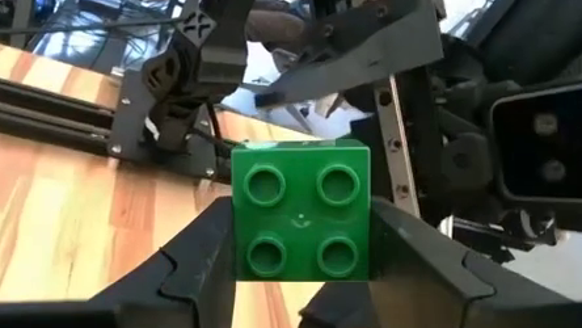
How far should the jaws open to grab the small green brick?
About 31 mm.
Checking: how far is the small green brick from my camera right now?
The camera is 99 mm from the small green brick.
